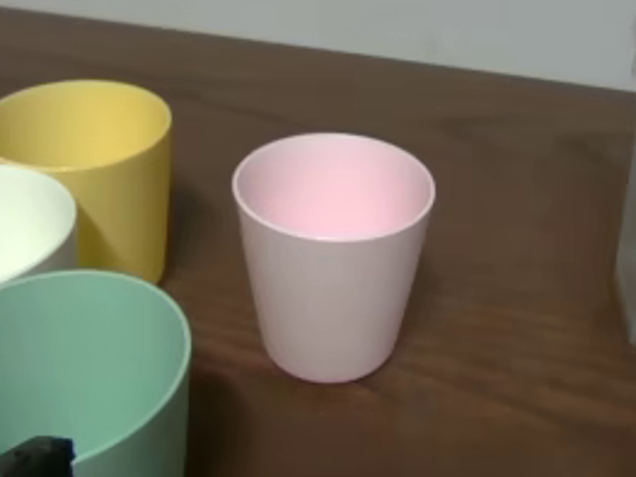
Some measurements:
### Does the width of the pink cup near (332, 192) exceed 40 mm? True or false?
True

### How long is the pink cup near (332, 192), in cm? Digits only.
10.1

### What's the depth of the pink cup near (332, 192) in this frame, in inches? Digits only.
13.5

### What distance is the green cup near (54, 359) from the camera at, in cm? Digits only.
25.4

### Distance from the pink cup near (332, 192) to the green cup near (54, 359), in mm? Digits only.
130

